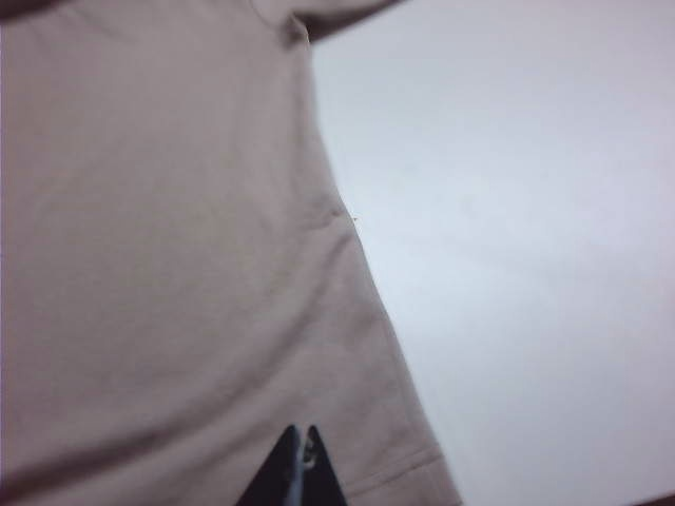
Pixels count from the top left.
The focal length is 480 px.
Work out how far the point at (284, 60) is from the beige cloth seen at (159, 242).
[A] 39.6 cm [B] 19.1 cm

[B]

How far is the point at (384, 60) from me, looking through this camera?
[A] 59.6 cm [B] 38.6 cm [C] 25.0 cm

[B]

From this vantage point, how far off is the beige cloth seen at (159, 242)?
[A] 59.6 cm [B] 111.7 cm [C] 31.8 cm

[C]

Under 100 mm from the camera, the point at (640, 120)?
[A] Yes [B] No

[B]

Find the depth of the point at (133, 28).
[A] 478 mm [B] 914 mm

[A]

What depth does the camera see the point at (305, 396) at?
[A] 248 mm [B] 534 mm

[A]

